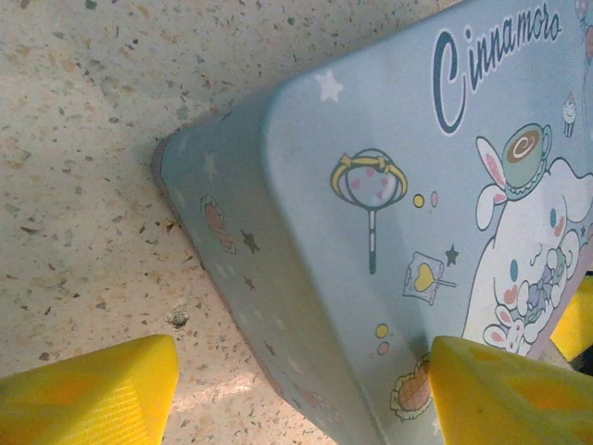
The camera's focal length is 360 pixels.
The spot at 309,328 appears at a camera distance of 0.080 m.
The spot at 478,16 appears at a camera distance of 0.092 m.
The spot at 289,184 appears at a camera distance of 0.061 m.
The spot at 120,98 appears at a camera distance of 0.112 m.
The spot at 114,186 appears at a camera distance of 0.113 m.
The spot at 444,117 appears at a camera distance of 0.085 m.
